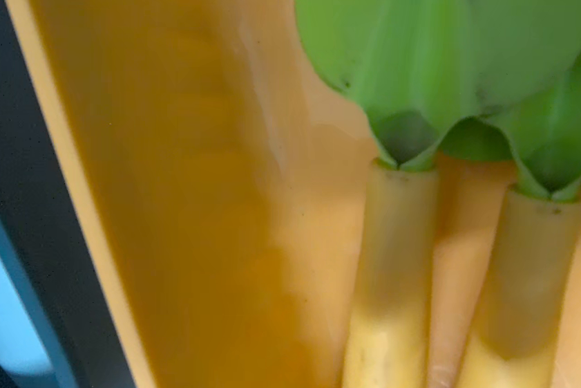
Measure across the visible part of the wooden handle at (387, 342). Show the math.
Actual size ~ 2.1 cm
Opposite edges: (347, 338), (428, 346)
Size in the image = sqrt((428 - 347)**2 + (346 - 338)**2) = 81 px
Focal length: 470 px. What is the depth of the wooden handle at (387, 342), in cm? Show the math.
Depth = focal length * actual size / size in the image = 470 * 2.1 / 81 = 12.2 cm
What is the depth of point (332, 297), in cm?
15.1
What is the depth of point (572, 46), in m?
0.090
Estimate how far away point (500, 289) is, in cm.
10.8
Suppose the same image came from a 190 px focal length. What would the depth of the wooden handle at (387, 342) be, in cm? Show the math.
Depth = focal length * actual size / size in the image = 190 * 2.1 / 81 = 4.9 cm
